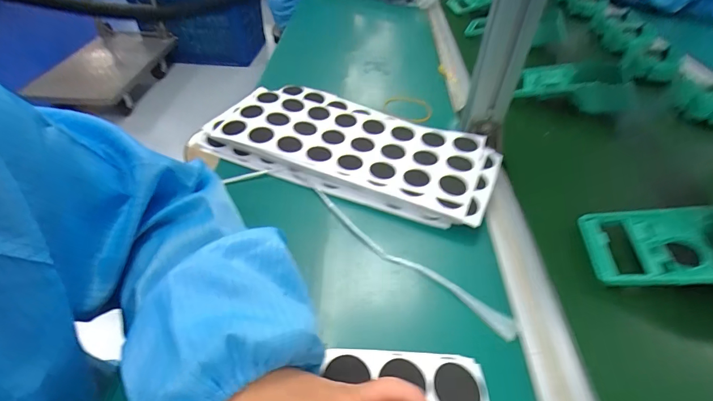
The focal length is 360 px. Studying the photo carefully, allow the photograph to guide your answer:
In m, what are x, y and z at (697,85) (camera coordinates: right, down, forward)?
(0.518, -0.174, 0.548)

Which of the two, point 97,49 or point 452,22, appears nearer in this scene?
point 452,22

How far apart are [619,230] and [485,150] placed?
0.151 meters

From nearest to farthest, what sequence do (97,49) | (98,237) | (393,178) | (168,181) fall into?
1. (98,237)
2. (168,181)
3. (393,178)
4. (97,49)

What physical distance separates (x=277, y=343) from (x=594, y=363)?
2.588ft

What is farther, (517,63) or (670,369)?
(670,369)

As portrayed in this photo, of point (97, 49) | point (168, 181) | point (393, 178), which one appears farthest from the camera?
point (97, 49)

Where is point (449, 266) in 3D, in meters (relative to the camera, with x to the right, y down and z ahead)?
(0.094, 0.067, 0.365)

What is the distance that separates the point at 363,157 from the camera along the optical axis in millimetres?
401

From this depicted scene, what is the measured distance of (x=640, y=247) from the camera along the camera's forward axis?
34.1 cm

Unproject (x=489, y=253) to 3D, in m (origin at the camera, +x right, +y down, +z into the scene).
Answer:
(0.126, 0.050, 0.341)

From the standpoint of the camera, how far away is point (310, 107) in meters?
0.472

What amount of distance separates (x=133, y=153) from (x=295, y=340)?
0.591 ft

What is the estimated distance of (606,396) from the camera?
2.334 ft

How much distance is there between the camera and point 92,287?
242mm

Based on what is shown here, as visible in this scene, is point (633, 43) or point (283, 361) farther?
point (633, 43)

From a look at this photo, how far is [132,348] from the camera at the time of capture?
20.5cm

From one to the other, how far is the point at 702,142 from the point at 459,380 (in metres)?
0.542

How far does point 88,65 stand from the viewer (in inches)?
74.44

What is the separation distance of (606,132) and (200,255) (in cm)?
56.6

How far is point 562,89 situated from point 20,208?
1.990 ft

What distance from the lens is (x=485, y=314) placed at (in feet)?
0.958

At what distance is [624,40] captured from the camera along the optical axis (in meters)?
0.699
